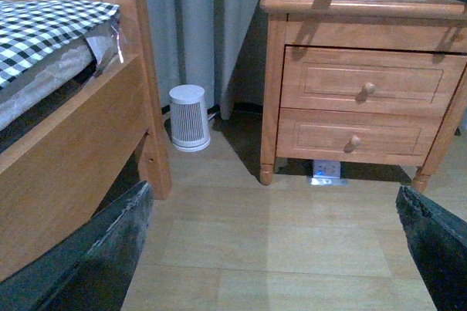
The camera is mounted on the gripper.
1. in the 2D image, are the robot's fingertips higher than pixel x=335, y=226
yes
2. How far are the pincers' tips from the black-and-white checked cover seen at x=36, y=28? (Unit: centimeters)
44.1
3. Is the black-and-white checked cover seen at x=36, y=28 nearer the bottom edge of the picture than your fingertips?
no
